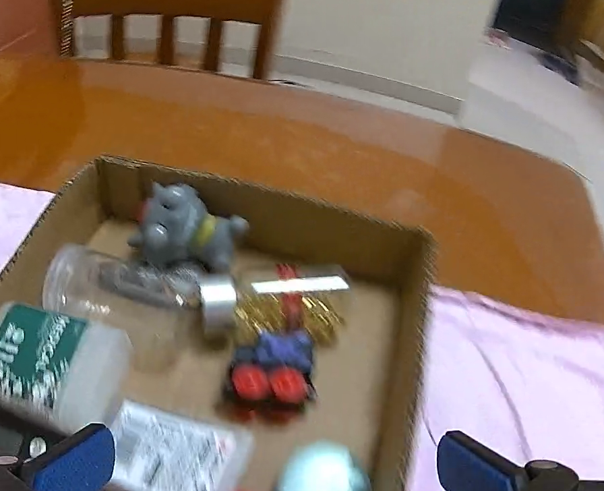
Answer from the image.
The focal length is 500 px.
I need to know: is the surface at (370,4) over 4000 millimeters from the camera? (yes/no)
No.
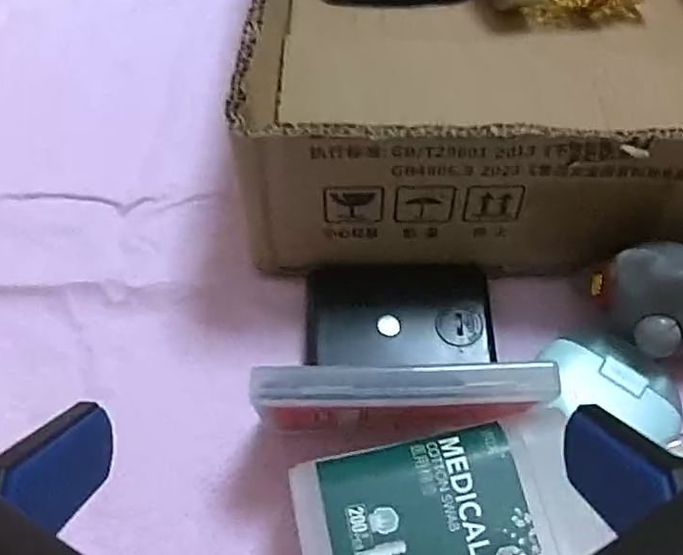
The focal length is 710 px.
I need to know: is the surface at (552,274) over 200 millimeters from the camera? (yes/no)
Yes.
